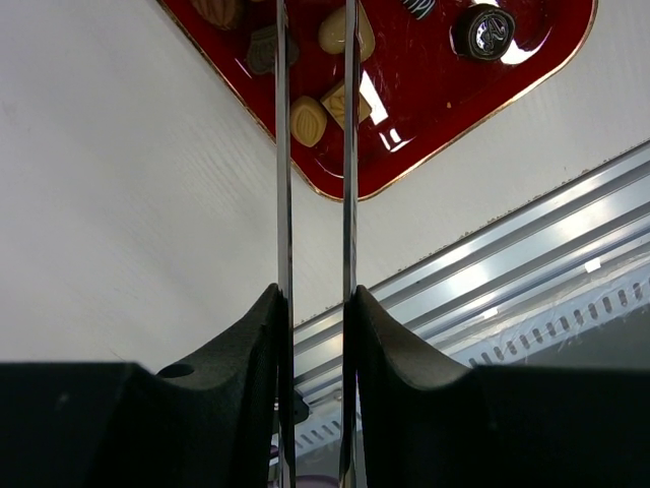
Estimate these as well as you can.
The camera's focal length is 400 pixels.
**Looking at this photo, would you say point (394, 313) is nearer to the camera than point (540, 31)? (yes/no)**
No

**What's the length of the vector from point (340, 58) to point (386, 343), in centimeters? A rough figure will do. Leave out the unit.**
17

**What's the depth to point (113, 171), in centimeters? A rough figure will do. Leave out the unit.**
24

